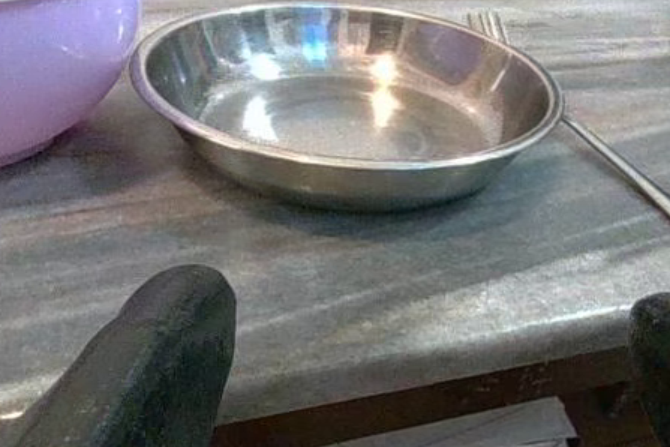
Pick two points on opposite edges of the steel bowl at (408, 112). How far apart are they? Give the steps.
Real size ~ 14.2 cm
Opposite edges: (138, 90), (554, 124)
Size in the image = sqrt((554 - 138)**2 + (124 - 90)**2) = 417 px
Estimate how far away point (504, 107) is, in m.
0.262
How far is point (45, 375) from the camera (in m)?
0.147
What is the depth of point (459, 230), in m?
0.212
